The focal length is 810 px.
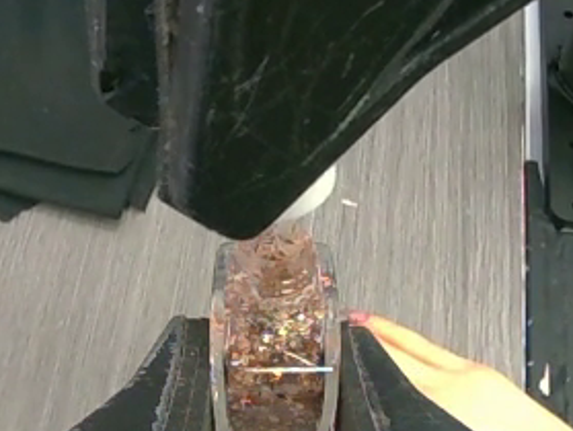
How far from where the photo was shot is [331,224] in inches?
17.13

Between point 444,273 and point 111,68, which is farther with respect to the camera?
point 444,273

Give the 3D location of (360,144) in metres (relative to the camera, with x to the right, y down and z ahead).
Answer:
(0.042, -0.040, 0.462)

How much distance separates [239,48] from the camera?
0.07 meters

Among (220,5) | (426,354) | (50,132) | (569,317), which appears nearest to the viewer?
(220,5)

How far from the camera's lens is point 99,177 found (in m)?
0.44

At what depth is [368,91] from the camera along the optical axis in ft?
0.29

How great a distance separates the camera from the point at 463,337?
1.326ft

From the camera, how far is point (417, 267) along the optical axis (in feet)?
1.39

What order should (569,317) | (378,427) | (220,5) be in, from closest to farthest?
1. (220,5)
2. (378,427)
3. (569,317)

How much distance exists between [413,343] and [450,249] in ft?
0.23

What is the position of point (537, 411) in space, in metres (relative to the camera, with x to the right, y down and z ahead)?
(0.112, 0.087, 0.355)

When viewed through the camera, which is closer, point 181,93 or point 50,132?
point 181,93

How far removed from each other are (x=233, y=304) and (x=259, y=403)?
0.052 feet

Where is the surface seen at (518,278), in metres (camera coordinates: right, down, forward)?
(0.122, 0.033, 0.422)

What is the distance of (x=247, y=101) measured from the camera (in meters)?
0.08

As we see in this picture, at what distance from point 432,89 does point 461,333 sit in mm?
155

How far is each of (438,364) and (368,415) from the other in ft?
0.94

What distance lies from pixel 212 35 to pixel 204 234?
0.36 metres

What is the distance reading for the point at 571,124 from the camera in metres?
0.46

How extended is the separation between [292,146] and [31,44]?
433mm

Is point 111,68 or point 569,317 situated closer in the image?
point 111,68

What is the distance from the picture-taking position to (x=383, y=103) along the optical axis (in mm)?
90
